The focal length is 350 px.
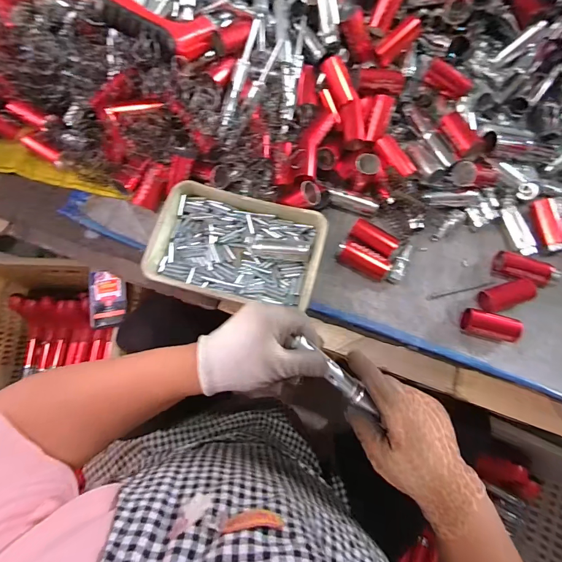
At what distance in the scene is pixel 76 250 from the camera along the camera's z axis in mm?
465

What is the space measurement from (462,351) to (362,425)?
17.6 centimetres

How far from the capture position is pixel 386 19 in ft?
1.531

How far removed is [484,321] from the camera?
41.9 centimetres

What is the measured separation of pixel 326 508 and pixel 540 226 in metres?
0.442

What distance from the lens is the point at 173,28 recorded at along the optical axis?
17.70 inches

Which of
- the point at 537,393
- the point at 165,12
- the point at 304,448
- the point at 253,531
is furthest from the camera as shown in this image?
the point at 304,448

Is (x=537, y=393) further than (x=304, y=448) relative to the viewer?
No

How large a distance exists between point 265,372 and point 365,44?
1.537ft

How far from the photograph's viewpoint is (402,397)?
33.0cm

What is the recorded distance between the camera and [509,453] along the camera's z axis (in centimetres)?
81.6

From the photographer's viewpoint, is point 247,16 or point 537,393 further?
point 247,16

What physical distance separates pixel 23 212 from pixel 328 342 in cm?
45.4

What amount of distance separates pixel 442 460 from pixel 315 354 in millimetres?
145

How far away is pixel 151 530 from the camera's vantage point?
0.738 feet

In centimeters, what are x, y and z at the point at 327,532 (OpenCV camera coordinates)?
(3.7, 19.7, 27.7)

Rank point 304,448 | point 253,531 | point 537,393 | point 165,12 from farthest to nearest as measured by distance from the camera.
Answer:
point 304,448 > point 165,12 > point 537,393 > point 253,531

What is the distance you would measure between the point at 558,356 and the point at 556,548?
511 millimetres

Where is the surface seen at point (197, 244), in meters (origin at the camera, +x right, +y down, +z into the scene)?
(-0.110, -0.048, 0.467)

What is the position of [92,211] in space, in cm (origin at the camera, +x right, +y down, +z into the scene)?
(-25.8, -9.5, 48.6)

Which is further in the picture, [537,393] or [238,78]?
[238,78]

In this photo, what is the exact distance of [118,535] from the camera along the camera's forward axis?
0.216 meters

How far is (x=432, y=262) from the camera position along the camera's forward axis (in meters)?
0.470
